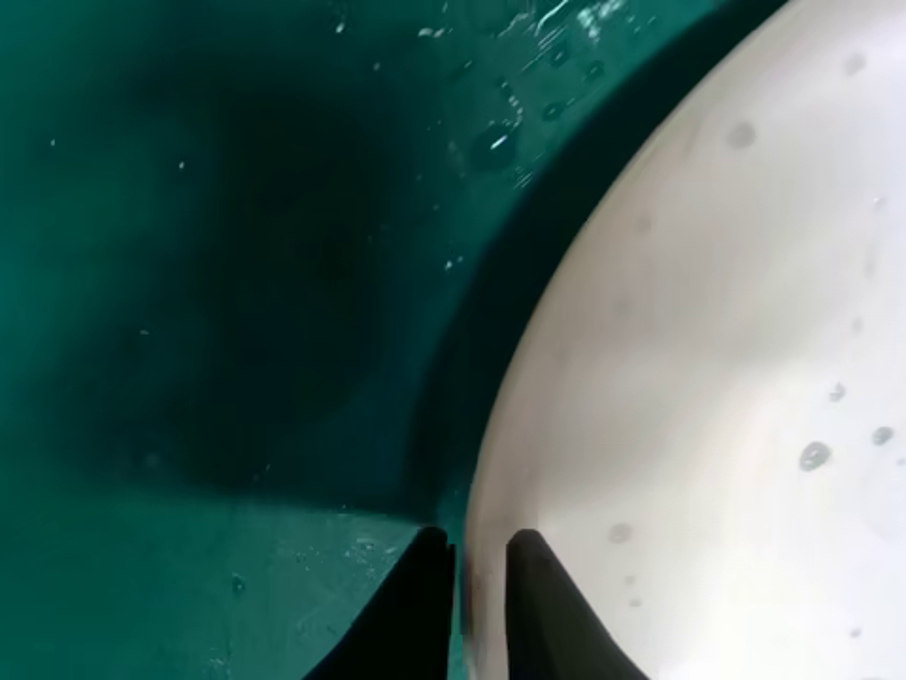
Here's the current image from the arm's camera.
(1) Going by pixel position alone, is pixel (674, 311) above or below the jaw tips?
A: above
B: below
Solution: A: above
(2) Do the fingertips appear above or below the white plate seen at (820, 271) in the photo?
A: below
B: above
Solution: A: below
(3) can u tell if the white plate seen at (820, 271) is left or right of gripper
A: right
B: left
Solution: A: right
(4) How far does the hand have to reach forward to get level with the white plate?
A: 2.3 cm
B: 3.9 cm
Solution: A: 2.3 cm
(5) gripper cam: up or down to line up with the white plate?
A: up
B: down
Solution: A: up
